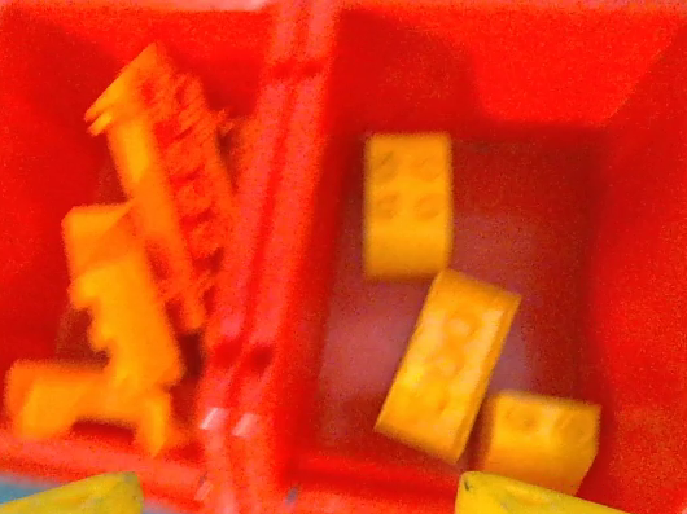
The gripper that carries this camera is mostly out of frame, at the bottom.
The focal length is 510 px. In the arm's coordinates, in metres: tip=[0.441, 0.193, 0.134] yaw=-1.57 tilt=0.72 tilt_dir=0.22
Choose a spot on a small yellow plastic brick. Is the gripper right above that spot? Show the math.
Small yellow plastic brick: at (438, 389)
Going straight down, the gripper lands at: (345, 466)
Error right in the image ≈ 0.033 m
Error up in the image ≈ 0.027 m
Image right, in the arm's axes = (cos(yaw), sin(yaw)) = (cos(-1.57), sin(-1.57)) = (0.001, -1.000)
Image up, in the arm's axes = (-sin(yaw), cos(yaw)) = (1.000, 0.001)
Move = error right × image right + error up × image up = 0.033 × (0.001, -1.000) + 0.027 × (1.000, 0.001) = (0.027, -0.033) m
New position = tip + move = (0.441, 0.193) + (0.027, -0.033) = (0.468, 0.160) m
Length of the move = √(0.027² + (-0.033)²) = 0.043 m
Lined up (within 0.02 m)? 0.043 ≥ 0.02, so no
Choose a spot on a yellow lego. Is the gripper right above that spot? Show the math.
Yellow lego: at (533, 439)
Going straight down, the gripper lands at: (345, 466)
Error right in the image ≈ 0.062 m
Error up in the image ≈ 0.010 m
Image right, in the arm's axes = (cos(yaw), sin(yaw)) = (cos(-1.57), sin(-1.57)) = (0.001, -1.000)
Image up, in the arm's axes = (-sin(yaw), cos(yaw)) = (1.000, 0.001)
Move = error right × image right + error up × image up = 0.062 × (0.001, -1.000) + 0.010 × (1.000, 0.001) = (0.010, -0.062) m
New position = tip + move = (0.441, 0.193) + (0.010, -0.062) = (0.451, 0.131) m
Length of the move = √(0.010² + (-0.062)²) = 0.063 m
Lined up (within 0.02 m)? 0.063 ≥ 0.02, so no
